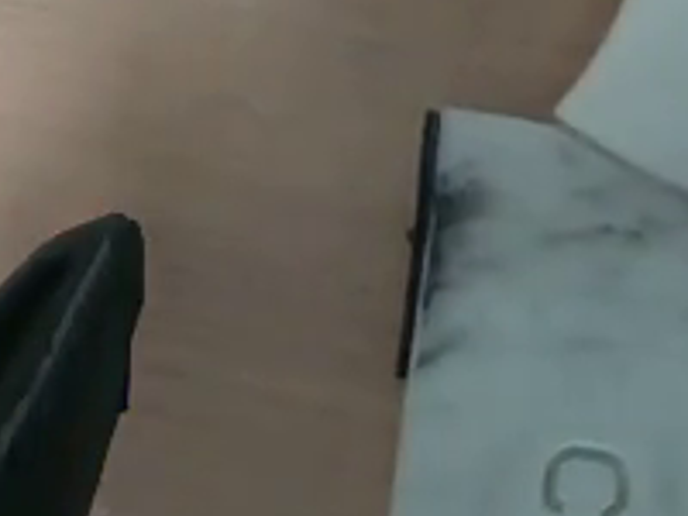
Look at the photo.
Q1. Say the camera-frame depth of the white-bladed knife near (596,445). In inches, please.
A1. roughly 4.8 in

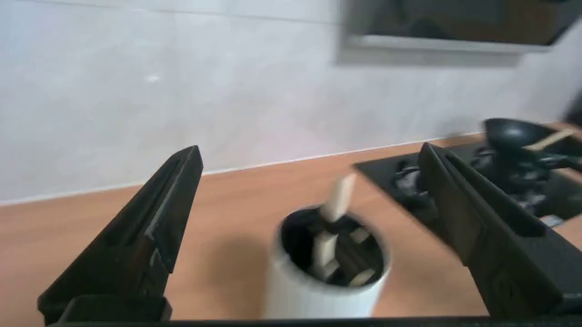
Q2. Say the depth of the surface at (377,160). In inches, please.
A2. roughly 39.4 in

